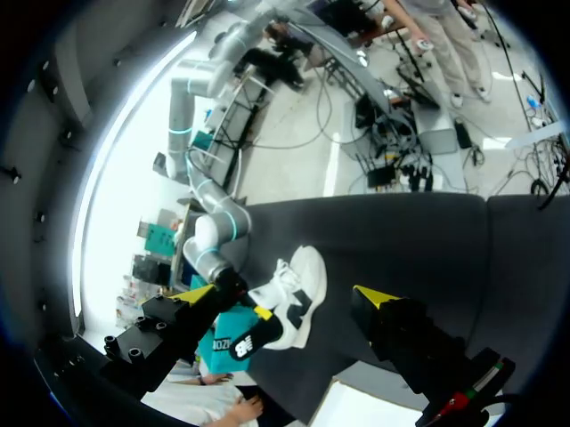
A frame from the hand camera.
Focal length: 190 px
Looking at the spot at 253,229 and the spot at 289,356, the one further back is the spot at 253,229.
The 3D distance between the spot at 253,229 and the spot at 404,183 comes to 34.7 in.
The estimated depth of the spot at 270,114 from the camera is 122.2 in.
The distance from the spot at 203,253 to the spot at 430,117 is 48.1 in.
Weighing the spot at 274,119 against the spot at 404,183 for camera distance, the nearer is the spot at 404,183.
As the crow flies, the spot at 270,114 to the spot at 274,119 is 14.2 in.
